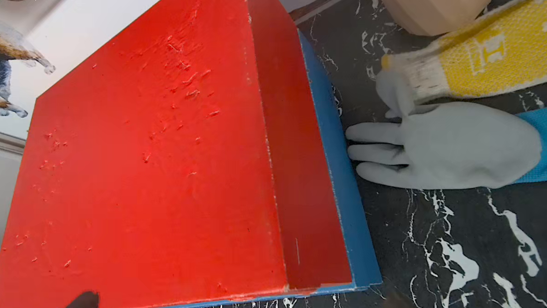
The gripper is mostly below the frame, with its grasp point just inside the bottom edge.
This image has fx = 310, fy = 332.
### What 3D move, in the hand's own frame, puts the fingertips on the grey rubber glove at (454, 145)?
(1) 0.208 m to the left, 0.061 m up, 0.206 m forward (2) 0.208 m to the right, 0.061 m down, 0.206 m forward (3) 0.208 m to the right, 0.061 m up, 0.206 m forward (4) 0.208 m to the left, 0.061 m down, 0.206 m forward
(2)

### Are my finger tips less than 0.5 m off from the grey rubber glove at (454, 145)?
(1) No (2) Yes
(2)

